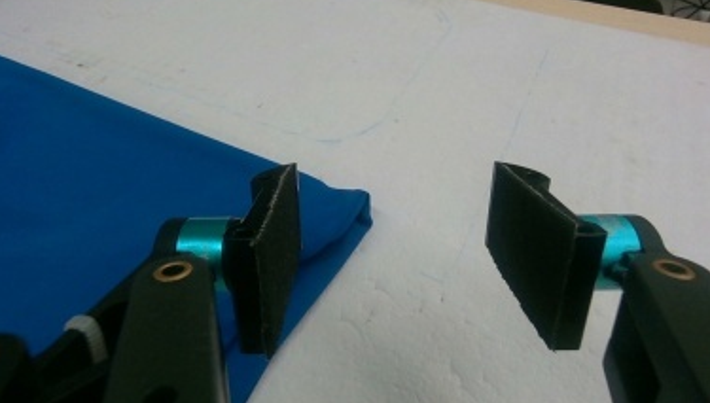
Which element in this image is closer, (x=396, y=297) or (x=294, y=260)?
(x=294, y=260)

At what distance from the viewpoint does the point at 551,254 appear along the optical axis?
0.081 m

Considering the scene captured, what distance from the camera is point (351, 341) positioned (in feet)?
0.529

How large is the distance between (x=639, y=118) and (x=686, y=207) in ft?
0.216

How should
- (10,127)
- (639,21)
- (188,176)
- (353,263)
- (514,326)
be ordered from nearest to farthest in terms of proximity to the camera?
(514,326) → (353,263) → (188,176) → (10,127) → (639,21)

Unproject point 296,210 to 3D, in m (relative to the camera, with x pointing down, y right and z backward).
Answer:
(0.003, -0.017, -0.116)

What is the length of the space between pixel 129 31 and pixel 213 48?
84mm

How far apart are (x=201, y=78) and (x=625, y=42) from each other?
0.974ft

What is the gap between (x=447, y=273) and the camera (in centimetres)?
17.8

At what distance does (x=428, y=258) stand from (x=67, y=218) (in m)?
0.177

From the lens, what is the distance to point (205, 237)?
81 mm

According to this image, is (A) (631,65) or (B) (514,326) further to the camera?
(A) (631,65)

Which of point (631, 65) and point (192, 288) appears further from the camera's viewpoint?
point (631, 65)

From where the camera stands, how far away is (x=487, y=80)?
0.265 meters

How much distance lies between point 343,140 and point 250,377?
5.24 inches

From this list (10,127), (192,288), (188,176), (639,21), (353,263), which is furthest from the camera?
(639,21)

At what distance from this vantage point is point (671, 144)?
0.727 ft

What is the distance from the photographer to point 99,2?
369 mm

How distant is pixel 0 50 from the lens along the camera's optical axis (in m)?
0.322

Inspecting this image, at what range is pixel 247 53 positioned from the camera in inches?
11.78

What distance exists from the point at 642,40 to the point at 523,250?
0.284 metres

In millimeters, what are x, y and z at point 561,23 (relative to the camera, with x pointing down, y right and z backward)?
(-134, 155, -308)

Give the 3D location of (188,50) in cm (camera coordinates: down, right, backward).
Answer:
(-11.4, -12.6, -30.7)
